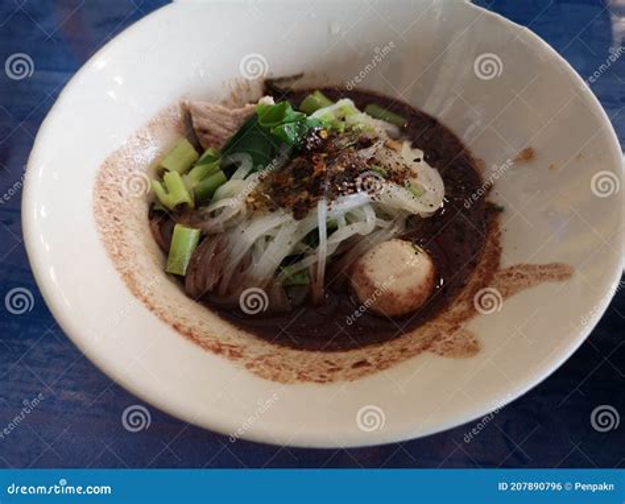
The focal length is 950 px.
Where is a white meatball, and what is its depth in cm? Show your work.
Pixel: (393, 277)
Endpoints: (352, 286), (433, 269)
Size in the image = √((433 - 352)² + (286 - 269)²) = 83 px
Physical size ≈ 2.7 cm
Distance = focal length · physical size / size in the image = 950 · 2.7 / 83 = 30.9 cm
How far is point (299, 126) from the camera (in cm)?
32.4
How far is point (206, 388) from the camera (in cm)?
26.8
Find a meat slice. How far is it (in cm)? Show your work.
Pixel: (219, 120)
Endpoints: (193, 127), (272, 102)
Size in the image = √((272 - 193)² + (127 - 102)²) = 83 px
Physical size ≈ 3.0 cm
Distance = focal length · physical size / size in the image = 950 · 3.0 / 83 = 34.3 cm
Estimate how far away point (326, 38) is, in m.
0.362
